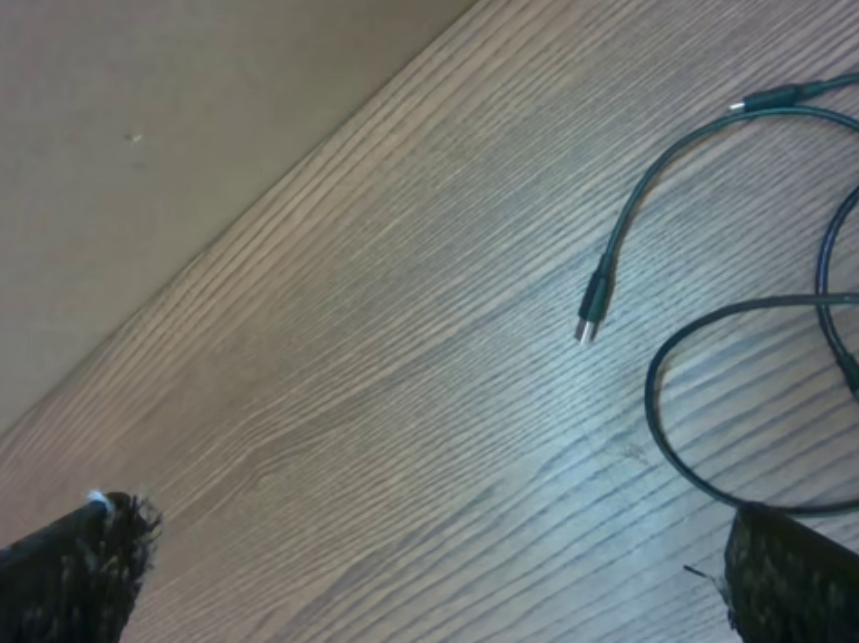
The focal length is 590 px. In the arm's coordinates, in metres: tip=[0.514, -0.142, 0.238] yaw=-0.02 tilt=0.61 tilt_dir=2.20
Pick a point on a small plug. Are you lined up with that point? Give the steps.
Small plug: pixel (598, 296)
Where the gripper would land if lowered straight down: (623, 397)
Error right in the picture ≈ -0.012 m
Error up in the picture ≈ 0.055 m
Picture right, in the arm's axes = (cos(yaw), sin(yaw)) = (cos(-0.02), sin(-0.02)) = (1.000, -0.020)
Picture up, in the arm's axes = (-sin(yaw), cos(yaw)) = (0.020, 1.000)
Move = error right × picture right + error up × picture up = -0.012 × (1.000, -0.020) + 0.055 × (0.020, 1.000) = (-0.011, 0.055) m
Target = tip + move = (0.514, -0.142) + (-0.011, 0.055) = (0.503, -0.087) m
Length of the move = √((-0.011)² + 0.055²) = 0.056 m
Lined up (within 0.02 m)? 0.056 ≥ 0.02, so no
